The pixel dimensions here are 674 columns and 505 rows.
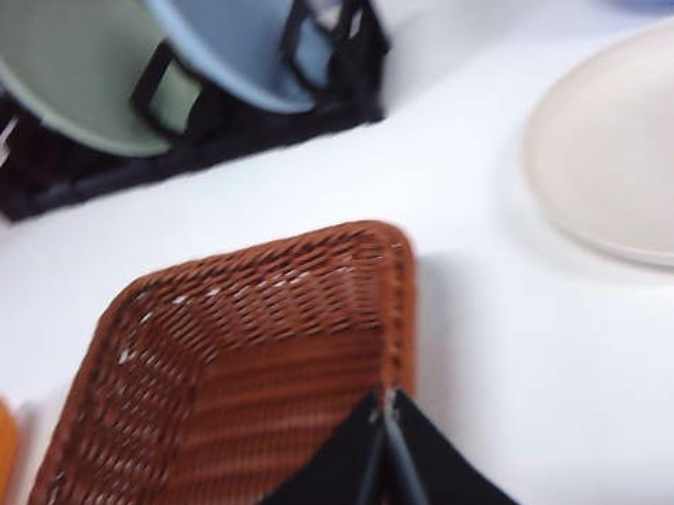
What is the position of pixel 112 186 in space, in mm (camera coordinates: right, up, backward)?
(-205, 60, -613)

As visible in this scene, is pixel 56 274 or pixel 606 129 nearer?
pixel 606 129

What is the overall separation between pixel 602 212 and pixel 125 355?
0.277 meters

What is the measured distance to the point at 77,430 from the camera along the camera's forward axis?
32.4 centimetres

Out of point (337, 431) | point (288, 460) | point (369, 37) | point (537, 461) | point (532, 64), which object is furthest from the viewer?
point (369, 37)

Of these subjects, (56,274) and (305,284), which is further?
(56,274)

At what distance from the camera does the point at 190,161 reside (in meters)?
0.581

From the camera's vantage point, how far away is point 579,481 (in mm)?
270

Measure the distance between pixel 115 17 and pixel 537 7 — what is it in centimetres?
37.6

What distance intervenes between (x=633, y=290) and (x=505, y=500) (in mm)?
271

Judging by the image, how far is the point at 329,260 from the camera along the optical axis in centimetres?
34.6

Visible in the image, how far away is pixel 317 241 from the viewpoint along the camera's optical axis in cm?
34.3

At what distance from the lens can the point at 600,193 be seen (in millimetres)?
368

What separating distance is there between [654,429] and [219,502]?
0.712ft

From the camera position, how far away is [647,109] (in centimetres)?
39.7

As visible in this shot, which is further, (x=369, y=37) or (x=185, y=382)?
(x=369, y=37)

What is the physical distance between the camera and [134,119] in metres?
0.578

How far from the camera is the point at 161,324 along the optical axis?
380mm

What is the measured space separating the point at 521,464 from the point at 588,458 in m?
0.030

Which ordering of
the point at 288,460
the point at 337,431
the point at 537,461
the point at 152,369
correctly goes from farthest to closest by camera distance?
the point at 152,369
the point at 288,460
the point at 537,461
the point at 337,431

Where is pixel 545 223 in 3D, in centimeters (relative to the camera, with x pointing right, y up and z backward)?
(12.6, 1.8, -37.9)

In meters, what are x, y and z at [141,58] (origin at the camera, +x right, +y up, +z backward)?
(-0.180, 0.178, -0.620)

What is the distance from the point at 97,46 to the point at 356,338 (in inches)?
15.26
